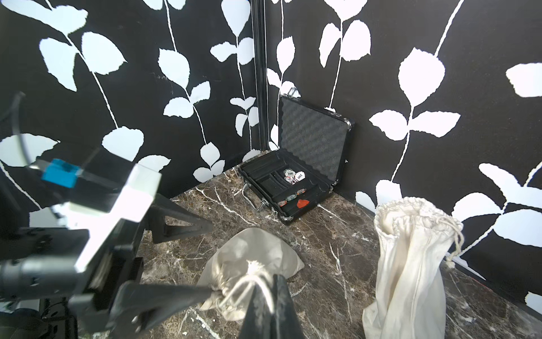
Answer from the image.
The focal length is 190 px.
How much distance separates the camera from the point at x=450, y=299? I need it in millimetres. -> Around 407 mm.
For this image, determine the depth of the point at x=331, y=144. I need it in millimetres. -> About 580 mm from the camera.
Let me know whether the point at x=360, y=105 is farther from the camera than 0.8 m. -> No
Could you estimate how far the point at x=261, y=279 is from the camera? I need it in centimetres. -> Around 8.6 cm.
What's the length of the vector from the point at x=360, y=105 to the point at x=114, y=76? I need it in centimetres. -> roughly 64.6 cm
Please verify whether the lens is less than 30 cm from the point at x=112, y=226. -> Yes
